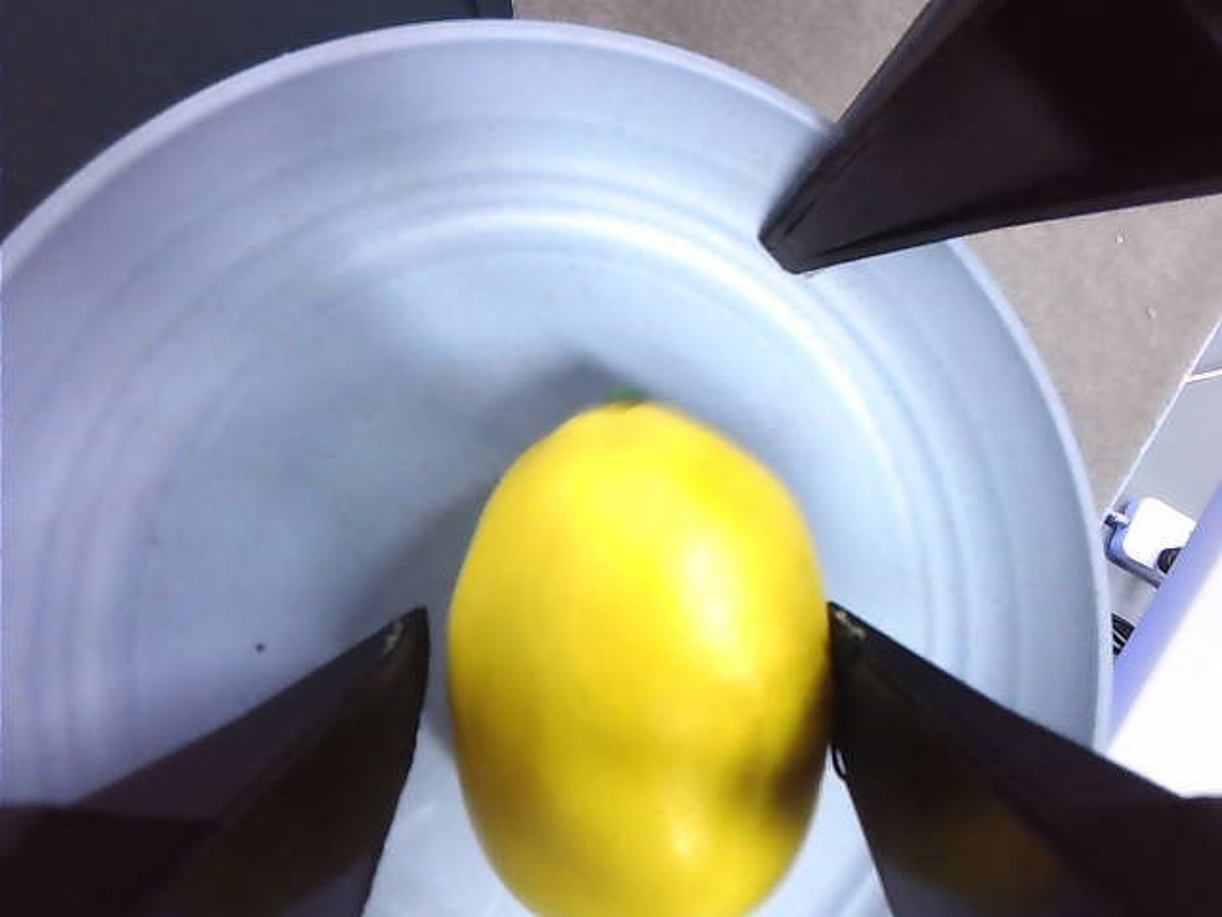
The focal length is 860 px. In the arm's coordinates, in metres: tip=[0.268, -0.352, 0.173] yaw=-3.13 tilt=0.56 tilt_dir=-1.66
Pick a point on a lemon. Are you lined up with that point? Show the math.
Lemon: pixel (642, 692)
Going straight down, the gripper lands at: (625, 635)
Offset right in the image ≈ 0.001 m
Offset up in the image ≈ -0.007 m
Image right, in the arm's axes = (cos(yaw), sin(yaw)) = (cos(-3.13), sin(-3.13)) = (-1.000, -0.012)
Image up, in the arm's axes = (-sin(yaw), cos(yaw)) = (0.012, -1.000)
Move = offset right * image right + offset up * image up = 0.001 * (-1.000, -0.012) + (-0.007) * (0.012, -1.000) = (-0.001, 0.007) m
New position = tip + move = (0.268, -0.352) + (-0.001, 0.007) = (0.267, -0.345) m
Distance to move = sqrt((-0.001)^2 + 0.007^2) = 0.007 m
Lined up (within 0.02 m)? 0.007 < 0.02, so yes
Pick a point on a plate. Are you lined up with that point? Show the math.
Plate: pixel (298, 316)
Going straight down, the gripper lands at: (625, 635)
Offset right in the image ≈ -0.057 m
Offset up in the image ≈ 0.057 m
Image right, in the arm's axes = (cos(yaw), sin(yaw)) = (cos(-3.13), sin(-3.13)) = (-1.000, -0.012)
Image up, in the arm's axes = (-sin(yaw), cos(yaw)) = (0.012, -1.000)
Move = offset right * image right + offset up * image up = -0.057 * (-1.000, -0.012) + 0.057 * (0.012, -1.000) = (0.058, -0.056) m
New position = tip + move = (0.268, -0.352) + (0.058, -0.056) = (0.326, -0.408) m
Distance to move = sqrt(0.058^2 + (-0.056)^2) = 0.081 m
Lined up (within 0.02 m)? 0.081 >= 0.02, so no
